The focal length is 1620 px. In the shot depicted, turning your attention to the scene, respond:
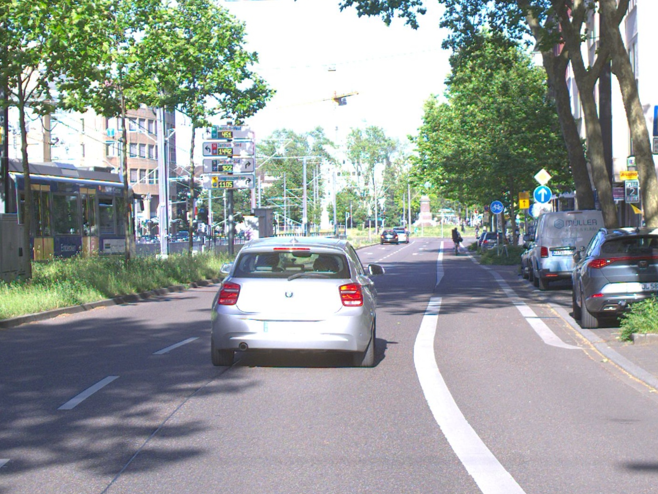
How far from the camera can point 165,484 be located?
949cm

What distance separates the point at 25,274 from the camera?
111 ft

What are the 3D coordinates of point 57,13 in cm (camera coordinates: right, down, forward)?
(-509, -434, 3029)

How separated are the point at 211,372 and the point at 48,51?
47.3ft

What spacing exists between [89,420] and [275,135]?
44.8m

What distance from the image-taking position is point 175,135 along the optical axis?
67.8 m

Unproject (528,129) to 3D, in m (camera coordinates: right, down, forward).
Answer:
(9.73, -5.68, 79.01)

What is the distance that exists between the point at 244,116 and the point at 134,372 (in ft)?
112

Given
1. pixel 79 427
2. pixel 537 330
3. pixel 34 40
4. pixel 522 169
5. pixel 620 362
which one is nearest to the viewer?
pixel 79 427

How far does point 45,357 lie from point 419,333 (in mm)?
6641

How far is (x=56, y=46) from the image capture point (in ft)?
102

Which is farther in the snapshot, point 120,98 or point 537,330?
point 120,98

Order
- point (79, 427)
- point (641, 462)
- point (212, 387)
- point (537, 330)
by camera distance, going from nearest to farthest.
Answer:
1. point (641, 462)
2. point (79, 427)
3. point (212, 387)
4. point (537, 330)

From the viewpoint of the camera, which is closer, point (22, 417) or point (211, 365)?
point (22, 417)

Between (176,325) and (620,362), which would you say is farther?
(176,325)

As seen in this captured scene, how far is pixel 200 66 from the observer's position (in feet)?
161

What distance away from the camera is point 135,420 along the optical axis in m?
12.6

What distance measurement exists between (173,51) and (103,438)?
30.1m

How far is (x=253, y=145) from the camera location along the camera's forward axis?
187 ft

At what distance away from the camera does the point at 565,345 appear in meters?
21.4

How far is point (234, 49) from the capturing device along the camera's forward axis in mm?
48707

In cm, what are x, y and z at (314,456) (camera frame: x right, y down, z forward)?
(-10, 140, 1089)

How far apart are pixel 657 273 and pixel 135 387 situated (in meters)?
10.9
